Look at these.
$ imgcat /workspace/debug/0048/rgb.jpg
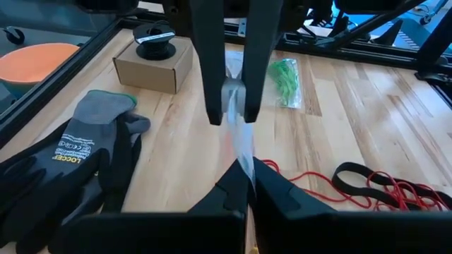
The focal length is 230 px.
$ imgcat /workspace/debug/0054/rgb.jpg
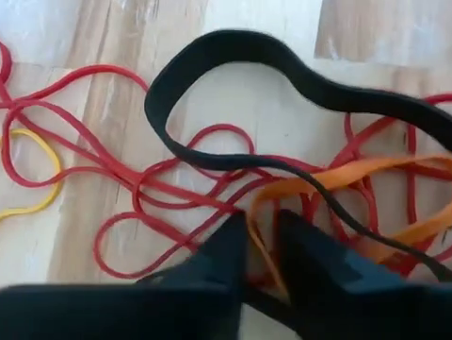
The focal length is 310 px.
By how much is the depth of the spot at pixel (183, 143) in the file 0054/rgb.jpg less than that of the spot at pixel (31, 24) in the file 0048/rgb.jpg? 141.3 centimetres
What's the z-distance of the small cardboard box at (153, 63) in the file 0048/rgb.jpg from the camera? 37.2 centimetres
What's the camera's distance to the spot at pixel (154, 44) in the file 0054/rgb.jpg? 12.7 centimetres
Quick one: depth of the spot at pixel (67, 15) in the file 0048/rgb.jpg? 159.8 centimetres
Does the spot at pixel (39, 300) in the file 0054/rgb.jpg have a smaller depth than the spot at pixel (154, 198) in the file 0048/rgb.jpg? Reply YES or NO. YES
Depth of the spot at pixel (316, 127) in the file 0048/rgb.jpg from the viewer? 38.0 centimetres
